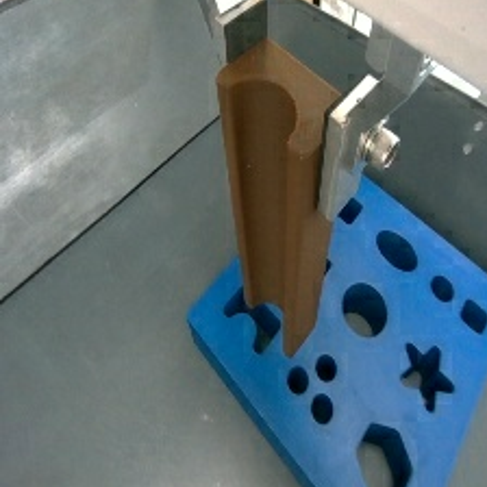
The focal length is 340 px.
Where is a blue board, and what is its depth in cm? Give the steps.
Pixel: (398, 357)
Edge pixels: (264, 431), (479, 268)
Size in the image = √((479 − 264)² + (431 − 268)²) = 270 px
Real size ≈ 24.5 cm
Depth = focal length × real size / size in the image = 340 × 24.5 / 270 = 30.9 cm
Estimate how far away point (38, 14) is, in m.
0.402
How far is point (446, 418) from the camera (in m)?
0.278
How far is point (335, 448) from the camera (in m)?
0.266
